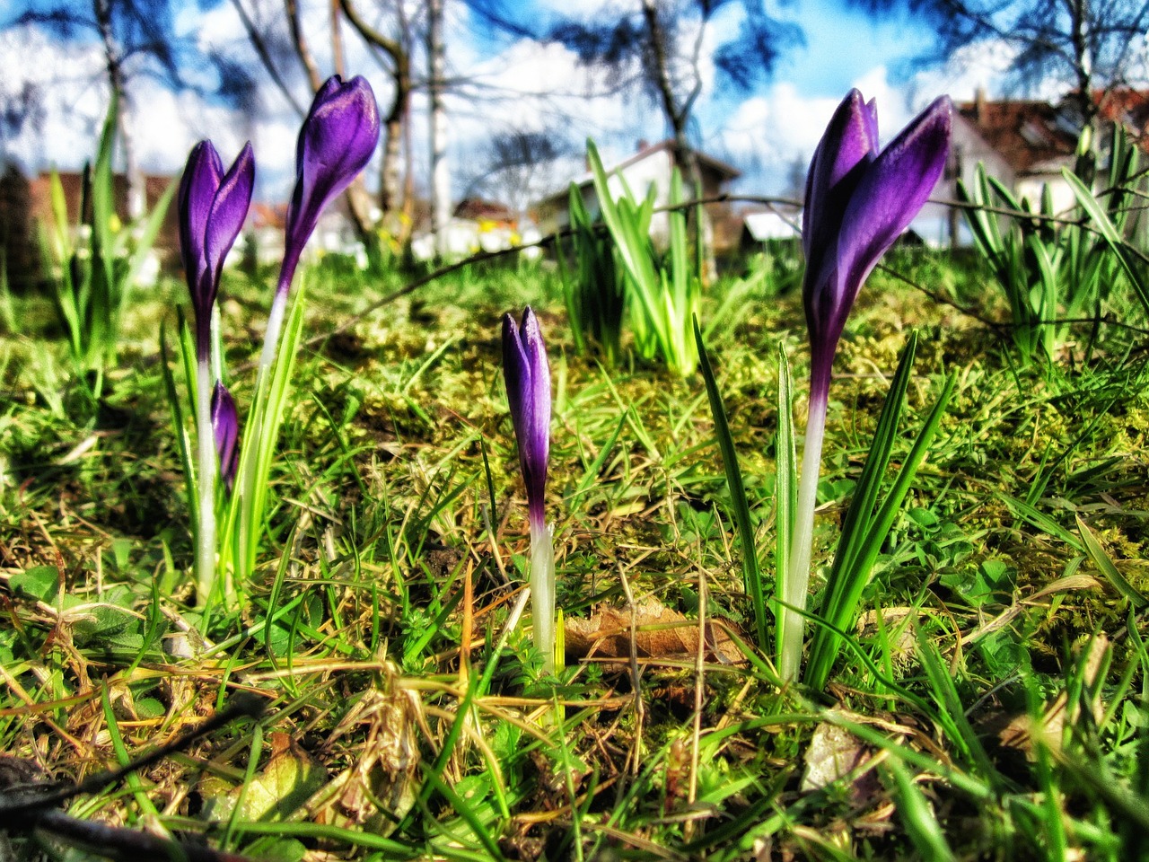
What's the distance from my viewpoint to the brown fallen leaf near (648, 636) (mm)? Return JSON.
=> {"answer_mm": 174}
Depth of the point at (333, 158) from the viewer (mm)? Return JSON.
=> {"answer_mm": 192}
Depth to the small green weed leaf near (267, 785), please. Answer in mm. Return JSON.
=> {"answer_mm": 145}
i need the depth for the white flower stem near (258, 434)
Answer in mm. Return JSON.
=> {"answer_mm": 208}
Who's closer to the camera, the point at (350, 135) or the point at (1092, 405)? Return JSON.
=> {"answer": "point at (350, 135)"}
distance from the white flower stem near (258, 434) to the small green weed leaf near (267, 785) (mm)? Return JSON.
=> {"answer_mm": 90}
In this photo, does the point at (235, 481) lie less than 110 millimetres from the point the shot was taken from? Return JSON.
=> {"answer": false}
